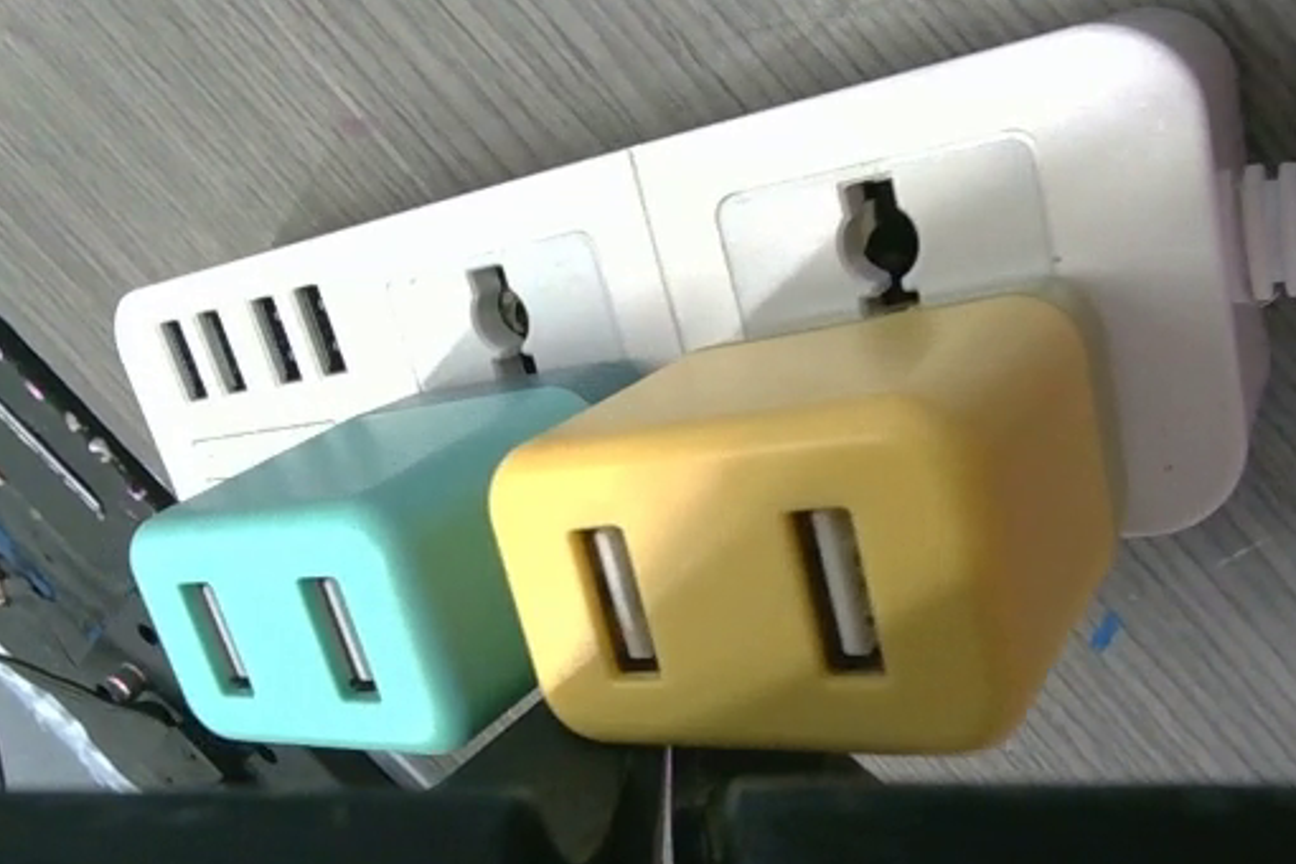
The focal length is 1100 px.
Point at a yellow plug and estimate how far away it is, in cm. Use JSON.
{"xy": [809, 529], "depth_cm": 7.7}
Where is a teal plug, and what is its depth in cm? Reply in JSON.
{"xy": [316, 573], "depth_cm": 9.7}
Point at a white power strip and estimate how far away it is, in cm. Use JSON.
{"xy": [1048, 148], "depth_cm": 9.7}
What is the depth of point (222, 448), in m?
0.169
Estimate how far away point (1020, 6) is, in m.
0.122
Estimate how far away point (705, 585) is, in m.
0.079
